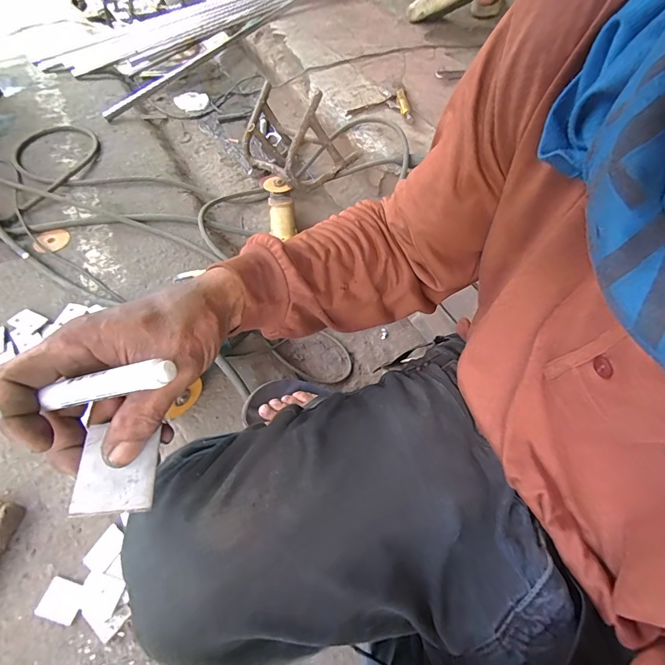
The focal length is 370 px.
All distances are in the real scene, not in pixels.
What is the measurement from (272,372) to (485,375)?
0.47 m

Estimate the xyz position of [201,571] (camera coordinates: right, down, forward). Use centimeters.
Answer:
(-7.2, 13.2, 20.2)

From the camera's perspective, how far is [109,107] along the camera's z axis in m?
1.17

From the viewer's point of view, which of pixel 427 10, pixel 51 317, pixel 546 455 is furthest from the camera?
pixel 427 10

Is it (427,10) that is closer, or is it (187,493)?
(187,493)

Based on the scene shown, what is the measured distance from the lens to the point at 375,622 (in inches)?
10.47

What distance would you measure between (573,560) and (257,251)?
0.33 meters

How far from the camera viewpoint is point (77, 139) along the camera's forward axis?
3.491 ft

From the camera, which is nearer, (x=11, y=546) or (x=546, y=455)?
(x=546, y=455)

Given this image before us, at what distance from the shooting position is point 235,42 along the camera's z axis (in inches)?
52.00

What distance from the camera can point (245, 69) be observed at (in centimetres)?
137.8

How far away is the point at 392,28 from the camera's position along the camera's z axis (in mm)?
1352

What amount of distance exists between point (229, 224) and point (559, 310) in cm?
87.9

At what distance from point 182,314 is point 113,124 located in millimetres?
1248

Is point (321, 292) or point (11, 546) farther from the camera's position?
point (11, 546)

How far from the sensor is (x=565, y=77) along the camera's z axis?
182mm

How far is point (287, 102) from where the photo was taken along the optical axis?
1250 mm

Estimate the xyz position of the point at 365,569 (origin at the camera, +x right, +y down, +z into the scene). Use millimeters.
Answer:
(22, 160, 247)

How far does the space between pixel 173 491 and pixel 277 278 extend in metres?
0.16

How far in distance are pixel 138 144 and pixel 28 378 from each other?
1144 mm

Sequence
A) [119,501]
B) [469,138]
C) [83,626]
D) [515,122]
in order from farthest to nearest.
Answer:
[83,626], [469,138], [515,122], [119,501]

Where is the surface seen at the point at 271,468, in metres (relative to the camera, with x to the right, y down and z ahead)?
(-0.041, 0.091, 0.244)

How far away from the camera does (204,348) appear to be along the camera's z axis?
220 millimetres
